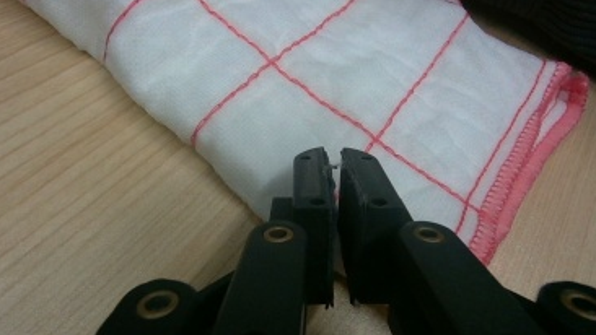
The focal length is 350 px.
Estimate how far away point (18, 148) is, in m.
0.110
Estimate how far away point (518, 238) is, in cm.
11.9
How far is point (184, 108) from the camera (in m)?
0.120
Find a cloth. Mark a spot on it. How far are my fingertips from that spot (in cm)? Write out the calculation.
Where the fingertips would meet: at (329, 191), depth: about 11.4 cm
Cloth: at (280, 64), depth: about 13.8 cm
Ahead = object depth - fingertip depth = 13.8 - 11.4 = 2.4 cm
Right of the fingertips: about -1.7 cm
Down from the fingertips: about -4.8 cm
Straight-line distance = sqrt(ahead^2 + right^2 + down^2) = sqrt(2.4^2 + (-1.7)^2 + (-4.8)^2) = 5.6 cm
